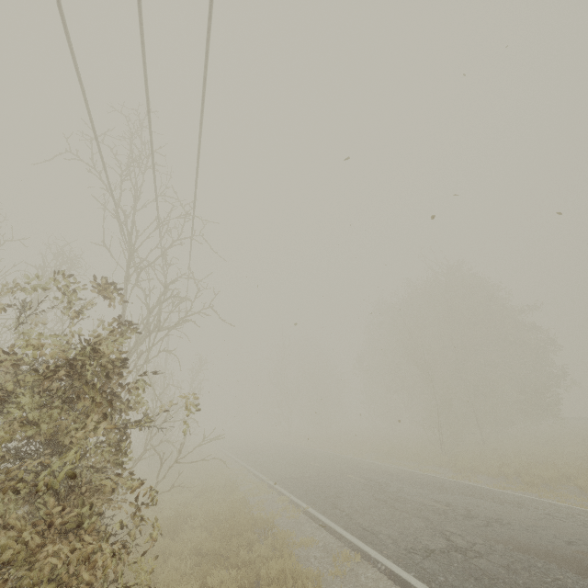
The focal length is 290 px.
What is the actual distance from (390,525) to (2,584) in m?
9.01

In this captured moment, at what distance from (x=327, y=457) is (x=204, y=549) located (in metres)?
14.9

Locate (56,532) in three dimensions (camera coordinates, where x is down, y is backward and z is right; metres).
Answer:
(2.48, -3.06, -2.47)

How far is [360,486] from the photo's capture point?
42.1ft

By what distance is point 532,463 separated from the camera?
14.7m

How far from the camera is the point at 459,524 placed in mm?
8266

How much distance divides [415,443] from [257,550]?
21.2m

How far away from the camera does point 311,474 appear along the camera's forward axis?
15.9 metres

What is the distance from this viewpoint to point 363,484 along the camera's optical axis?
42.9 ft

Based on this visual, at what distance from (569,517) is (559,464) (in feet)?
30.3

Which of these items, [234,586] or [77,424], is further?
[234,586]

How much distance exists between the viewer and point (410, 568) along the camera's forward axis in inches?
253

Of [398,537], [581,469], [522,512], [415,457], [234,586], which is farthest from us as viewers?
[415,457]

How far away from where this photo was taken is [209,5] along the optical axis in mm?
5555

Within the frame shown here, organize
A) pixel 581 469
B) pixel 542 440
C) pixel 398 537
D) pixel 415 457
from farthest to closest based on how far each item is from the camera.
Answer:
1. pixel 542 440
2. pixel 415 457
3. pixel 581 469
4. pixel 398 537

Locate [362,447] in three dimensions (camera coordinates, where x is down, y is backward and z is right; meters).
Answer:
(13.35, -25.50, 5.94)

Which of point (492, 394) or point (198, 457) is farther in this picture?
point (198, 457)

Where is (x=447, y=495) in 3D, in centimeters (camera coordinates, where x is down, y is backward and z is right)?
(743, -1084, 567)

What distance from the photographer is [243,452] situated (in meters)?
27.2

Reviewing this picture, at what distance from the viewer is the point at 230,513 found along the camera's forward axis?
9.99 meters

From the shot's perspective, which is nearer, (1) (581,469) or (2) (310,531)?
(2) (310,531)
